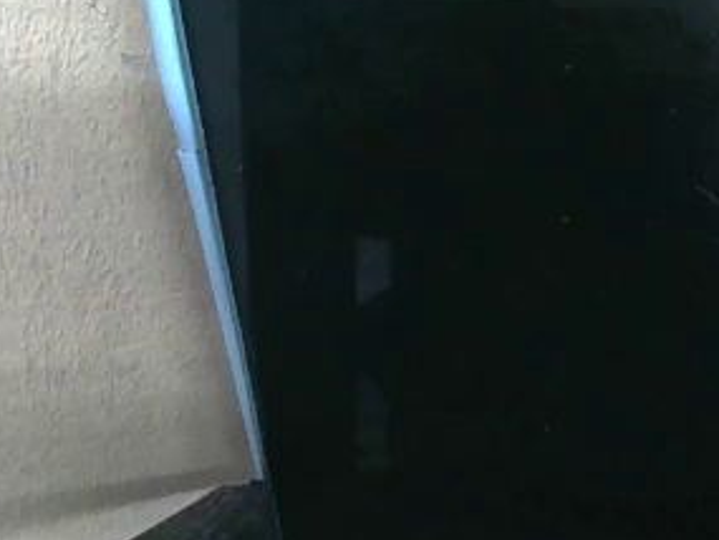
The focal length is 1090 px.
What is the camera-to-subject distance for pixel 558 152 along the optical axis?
129 millimetres

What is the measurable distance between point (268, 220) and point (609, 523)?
59mm

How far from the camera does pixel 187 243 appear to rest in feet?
0.487

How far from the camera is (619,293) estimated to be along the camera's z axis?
13.3 cm

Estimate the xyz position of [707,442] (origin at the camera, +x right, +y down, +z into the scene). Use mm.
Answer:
(46, 23, 137)

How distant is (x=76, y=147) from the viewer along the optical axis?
0.462 ft

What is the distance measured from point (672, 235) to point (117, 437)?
0.080 metres

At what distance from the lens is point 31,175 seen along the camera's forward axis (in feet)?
0.463

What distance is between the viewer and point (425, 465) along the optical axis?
0.142m

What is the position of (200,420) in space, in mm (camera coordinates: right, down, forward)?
(-21, 21, 159)

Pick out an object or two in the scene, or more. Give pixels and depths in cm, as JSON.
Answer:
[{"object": "black screen", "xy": [526, 210], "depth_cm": 13.1}]

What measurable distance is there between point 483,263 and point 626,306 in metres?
0.019

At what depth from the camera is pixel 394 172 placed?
131mm

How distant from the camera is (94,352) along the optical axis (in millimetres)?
151

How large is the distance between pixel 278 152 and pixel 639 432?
5.7 centimetres
